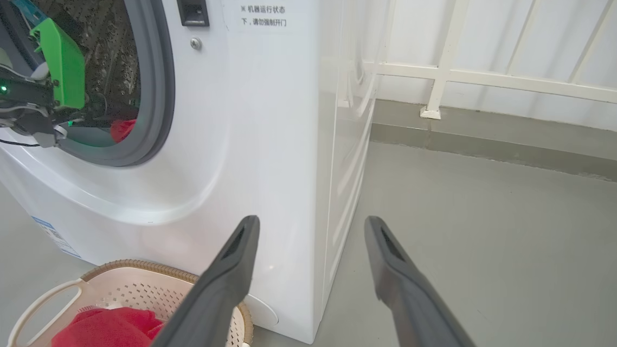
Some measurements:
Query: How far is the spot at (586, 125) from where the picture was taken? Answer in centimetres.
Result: around 93.5 centimetres
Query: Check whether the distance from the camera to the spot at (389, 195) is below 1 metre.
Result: yes
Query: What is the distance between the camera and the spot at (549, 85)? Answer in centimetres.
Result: around 82.6 centimetres
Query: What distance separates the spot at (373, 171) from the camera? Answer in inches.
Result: around 32.5 inches
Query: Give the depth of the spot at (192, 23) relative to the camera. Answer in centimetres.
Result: around 17.9 centimetres
